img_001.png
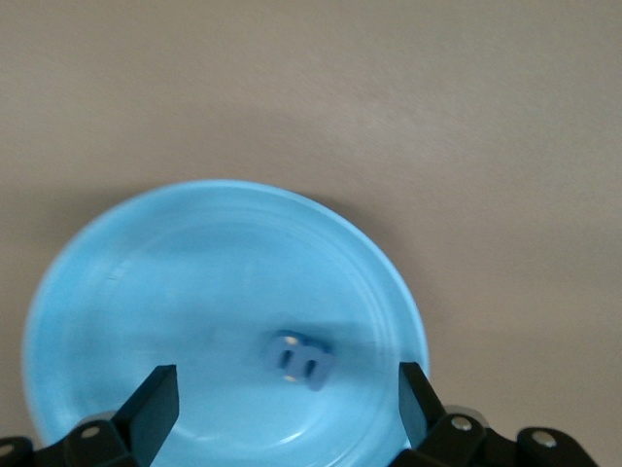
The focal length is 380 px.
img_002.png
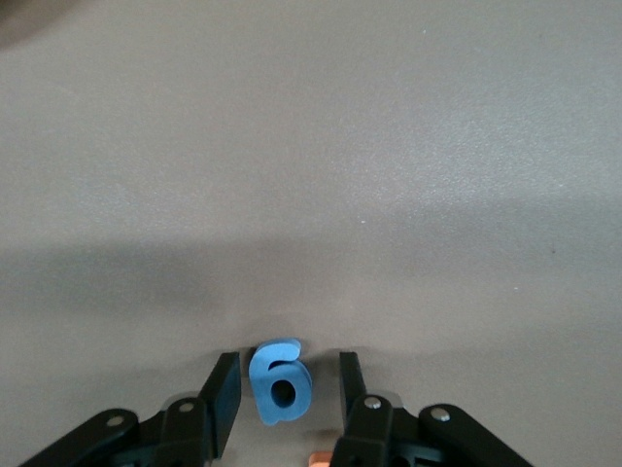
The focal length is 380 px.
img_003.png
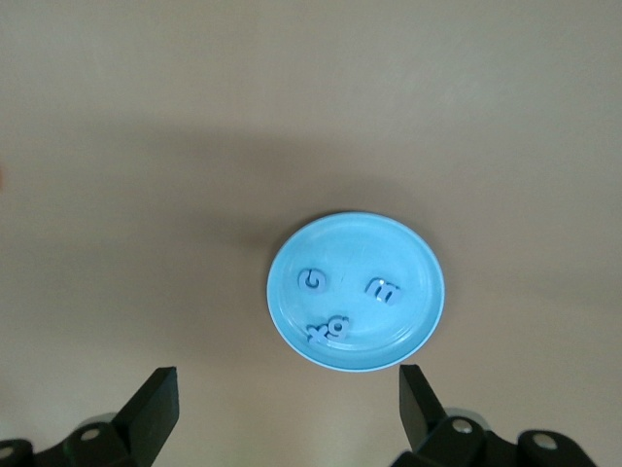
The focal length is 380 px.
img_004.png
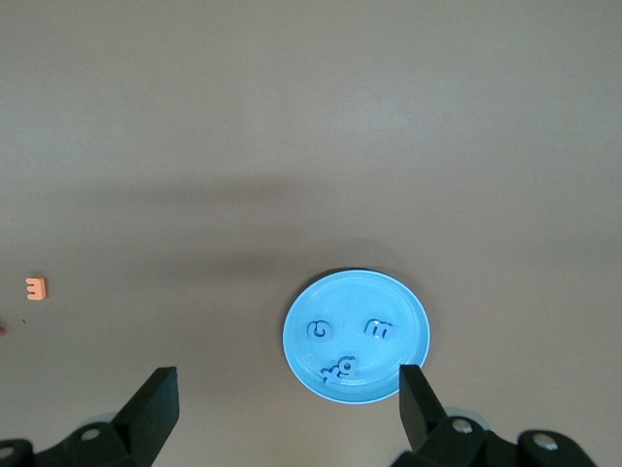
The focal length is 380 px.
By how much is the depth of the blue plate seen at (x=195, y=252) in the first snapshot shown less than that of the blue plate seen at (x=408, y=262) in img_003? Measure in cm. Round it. 23 cm
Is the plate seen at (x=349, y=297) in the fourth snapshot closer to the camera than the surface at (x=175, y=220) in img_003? No
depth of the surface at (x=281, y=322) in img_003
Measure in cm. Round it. Approximately 45 cm
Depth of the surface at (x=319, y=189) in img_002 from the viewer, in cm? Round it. Approximately 16 cm
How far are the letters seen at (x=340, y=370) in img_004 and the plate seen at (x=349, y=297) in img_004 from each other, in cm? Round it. Approximately 11 cm
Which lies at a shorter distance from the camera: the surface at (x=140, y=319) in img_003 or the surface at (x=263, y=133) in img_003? The surface at (x=263, y=133) in img_003
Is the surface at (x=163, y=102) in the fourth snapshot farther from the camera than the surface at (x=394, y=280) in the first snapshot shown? Yes
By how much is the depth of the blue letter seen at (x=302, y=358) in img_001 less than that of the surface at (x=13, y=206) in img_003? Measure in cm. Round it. 25 cm
